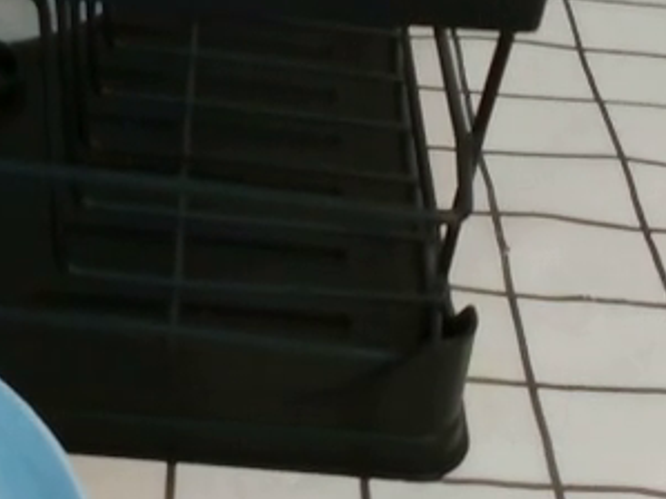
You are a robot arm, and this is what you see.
[request] Estimate the camera's range to the table seen at [660, 373]. Use inches.
[reply] 16.2 inches
[request] How far apart are the spot at [288, 90] and the table seen at [660, 373] in real space, point to point in inches?
[reply] 6.4 inches
[request] Am I right that the spot at [575, 70] is closer to the camera than the spot at [288, 90], or not? Answer yes or no.
[reply] no
[request] how much deeper in the frame is the spot at [212, 108] than the spot at [261, 428]
Use inches.
[reply] 4.8 inches
[request] Are the camera and the spot at [591, 121] separated by more than 10 inches? Answer yes or no.
[reply] yes
[request] If I drew a straight line from the spot at [575, 70] to the spot at [415, 451], how long would it be in inches?
[reply] 9.9 inches
[request] does the spot at [415, 451] sit further than 30 inches away from the lens
Answer yes or no.
[reply] no
